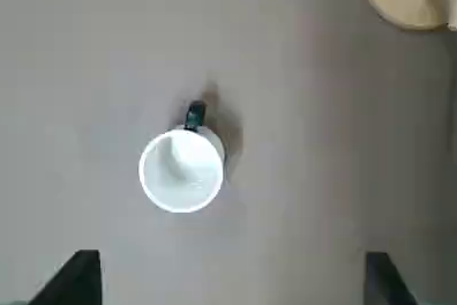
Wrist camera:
Prompt: From the wrist camera view, how far is the mug at pixel [181, 169] from the fingertips? Answer in centimetres. Number only.
Response: 44.9

